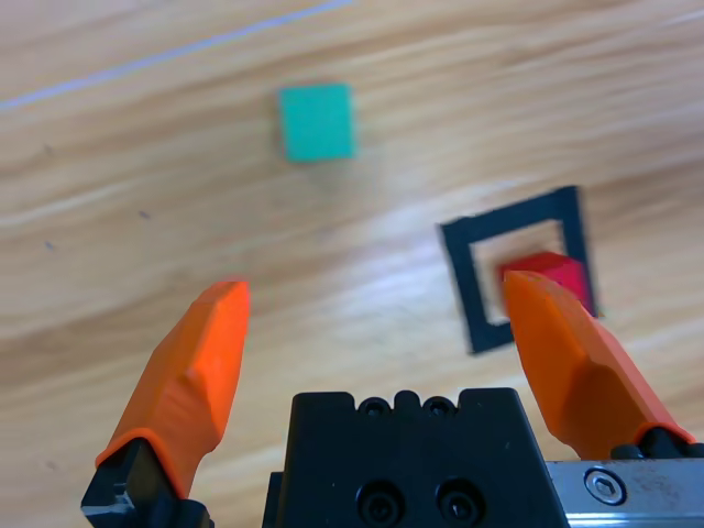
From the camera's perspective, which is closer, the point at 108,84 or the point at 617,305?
the point at 108,84

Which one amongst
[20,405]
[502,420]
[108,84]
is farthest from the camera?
[20,405]

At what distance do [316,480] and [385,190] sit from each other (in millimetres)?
246

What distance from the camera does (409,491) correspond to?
0.209 feet

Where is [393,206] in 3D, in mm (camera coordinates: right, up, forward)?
(29, 42, 297)

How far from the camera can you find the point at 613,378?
0.295ft

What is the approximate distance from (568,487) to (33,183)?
0.336 metres

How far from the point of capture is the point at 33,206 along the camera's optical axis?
0.934ft

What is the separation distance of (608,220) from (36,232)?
1.301 ft

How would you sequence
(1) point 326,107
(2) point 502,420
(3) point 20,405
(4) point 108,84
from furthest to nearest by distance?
1. (3) point 20,405
2. (4) point 108,84
3. (1) point 326,107
4. (2) point 502,420

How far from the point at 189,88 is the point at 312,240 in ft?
0.411

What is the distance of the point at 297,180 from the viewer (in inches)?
11.44

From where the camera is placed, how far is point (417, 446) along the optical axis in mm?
70

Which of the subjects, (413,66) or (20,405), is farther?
(20,405)

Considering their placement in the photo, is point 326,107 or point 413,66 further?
point 413,66

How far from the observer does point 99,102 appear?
0.899ft

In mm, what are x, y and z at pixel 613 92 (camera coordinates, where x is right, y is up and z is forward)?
(177, 118, 289)

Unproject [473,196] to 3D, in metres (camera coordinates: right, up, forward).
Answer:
(0.085, 0.049, 0.299)

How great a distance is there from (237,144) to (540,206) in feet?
0.696

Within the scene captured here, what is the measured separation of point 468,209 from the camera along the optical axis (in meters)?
0.300

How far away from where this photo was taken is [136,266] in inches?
11.67

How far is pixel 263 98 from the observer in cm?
27.9

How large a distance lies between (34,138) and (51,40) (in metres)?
0.061
